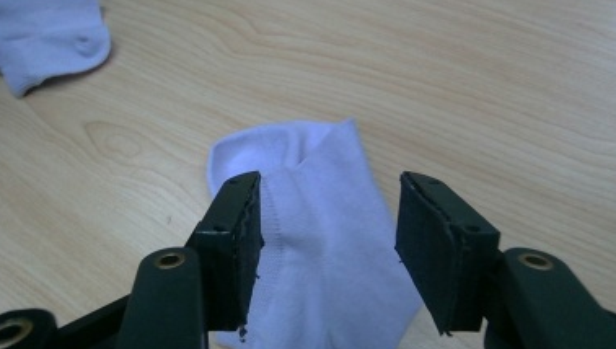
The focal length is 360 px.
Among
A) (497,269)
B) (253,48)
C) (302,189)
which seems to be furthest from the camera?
(253,48)

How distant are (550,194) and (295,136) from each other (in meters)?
0.128

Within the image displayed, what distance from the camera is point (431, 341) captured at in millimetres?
139

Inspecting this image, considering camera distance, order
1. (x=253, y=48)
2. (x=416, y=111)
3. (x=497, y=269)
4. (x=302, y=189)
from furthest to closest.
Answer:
1. (x=253, y=48)
2. (x=416, y=111)
3. (x=302, y=189)
4. (x=497, y=269)

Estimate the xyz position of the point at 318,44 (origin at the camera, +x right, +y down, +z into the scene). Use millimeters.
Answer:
(7, -87, 237)

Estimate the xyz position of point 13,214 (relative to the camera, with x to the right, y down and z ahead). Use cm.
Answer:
(-15.1, 2.1, 17.7)

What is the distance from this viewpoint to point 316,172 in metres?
0.167

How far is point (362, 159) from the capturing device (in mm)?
165

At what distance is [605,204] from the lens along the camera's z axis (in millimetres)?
168

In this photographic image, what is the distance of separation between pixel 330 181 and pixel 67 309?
0.128m

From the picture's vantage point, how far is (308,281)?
0.150 metres

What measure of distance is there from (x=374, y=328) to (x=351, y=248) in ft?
0.110

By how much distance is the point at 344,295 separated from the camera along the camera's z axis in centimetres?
14.6

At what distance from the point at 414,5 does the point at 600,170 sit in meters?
0.158

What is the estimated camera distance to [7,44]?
0.748ft

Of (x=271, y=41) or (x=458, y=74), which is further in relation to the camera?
(x=271, y=41)

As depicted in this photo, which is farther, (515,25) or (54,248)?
(515,25)

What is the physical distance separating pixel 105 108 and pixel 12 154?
0.056 meters

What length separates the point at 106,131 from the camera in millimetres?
204

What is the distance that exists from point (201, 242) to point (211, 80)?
0.173 metres

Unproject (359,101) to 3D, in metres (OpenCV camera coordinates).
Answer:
(0.030, -0.042, 0.208)

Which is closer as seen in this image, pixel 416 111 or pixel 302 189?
pixel 302 189

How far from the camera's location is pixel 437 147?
0.189 metres
